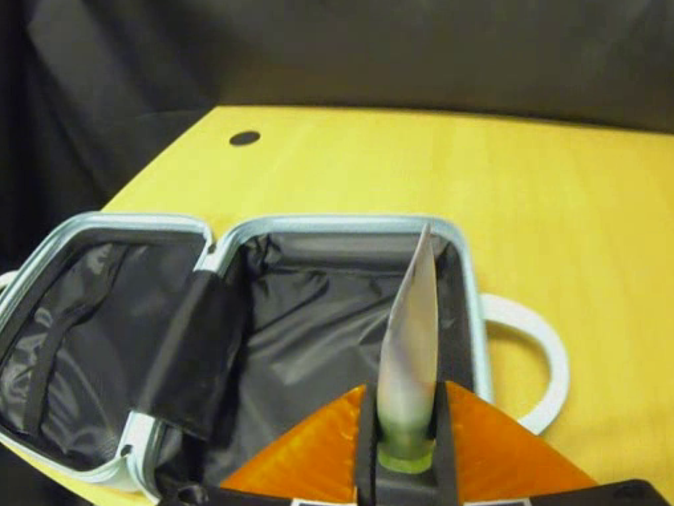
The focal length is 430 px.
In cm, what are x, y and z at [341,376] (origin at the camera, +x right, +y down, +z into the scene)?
(0.1, 11.6, 33.8)

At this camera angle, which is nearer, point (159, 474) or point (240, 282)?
point (159, 474)

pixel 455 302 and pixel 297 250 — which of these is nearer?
pixel 455 302

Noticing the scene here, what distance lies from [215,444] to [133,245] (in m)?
0.260

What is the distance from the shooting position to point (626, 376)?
292mm

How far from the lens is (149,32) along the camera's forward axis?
2.220 feet

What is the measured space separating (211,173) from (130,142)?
0.407 meters

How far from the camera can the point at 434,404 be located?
12.2 centimetres

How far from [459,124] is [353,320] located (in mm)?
476

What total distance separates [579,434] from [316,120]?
26.91 inches

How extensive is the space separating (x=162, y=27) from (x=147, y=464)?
31.53 inches

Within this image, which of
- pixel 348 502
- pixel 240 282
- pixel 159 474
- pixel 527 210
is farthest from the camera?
pixel 527 210

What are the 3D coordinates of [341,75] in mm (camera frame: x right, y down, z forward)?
(-1, -347, 677)

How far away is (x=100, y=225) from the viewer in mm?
439

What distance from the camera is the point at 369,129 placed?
2.257 feet

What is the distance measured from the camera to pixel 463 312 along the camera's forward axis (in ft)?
0.995

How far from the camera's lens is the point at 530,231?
17.84 inches

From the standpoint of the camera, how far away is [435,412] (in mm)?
120

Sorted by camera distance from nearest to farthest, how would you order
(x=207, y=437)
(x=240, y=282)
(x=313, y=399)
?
(x=207, y=437)
(x=313, y=399)
(x=240, y=282)

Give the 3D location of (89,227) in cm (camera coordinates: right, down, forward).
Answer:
(-29.3, -2.4, 43.8)

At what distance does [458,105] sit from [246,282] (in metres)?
0.506

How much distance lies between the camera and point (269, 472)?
0.092 meters

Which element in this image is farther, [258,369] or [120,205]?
[120,205]
